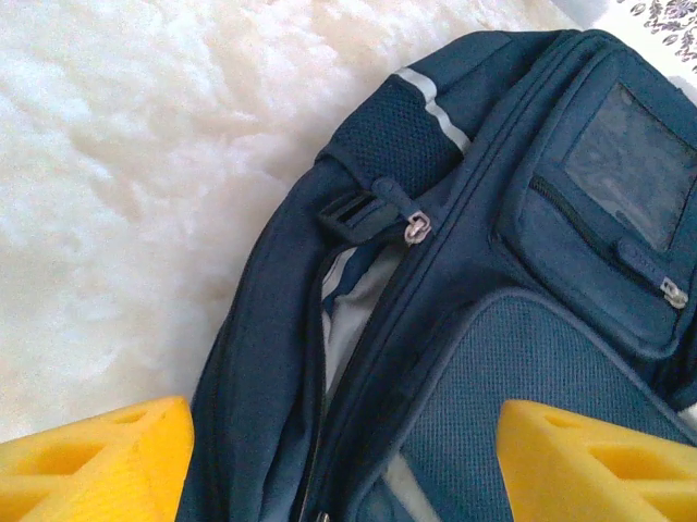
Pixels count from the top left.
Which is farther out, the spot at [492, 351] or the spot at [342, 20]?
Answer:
The spot at [342, 20].
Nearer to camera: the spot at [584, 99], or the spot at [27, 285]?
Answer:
The spot at [27, 285].
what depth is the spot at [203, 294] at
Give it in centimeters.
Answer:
21.3 cm.
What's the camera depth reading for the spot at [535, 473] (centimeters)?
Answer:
7.7 cm.
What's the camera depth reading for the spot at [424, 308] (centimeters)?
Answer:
19.5 cm.
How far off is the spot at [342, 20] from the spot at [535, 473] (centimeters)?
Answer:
32.1 cm.
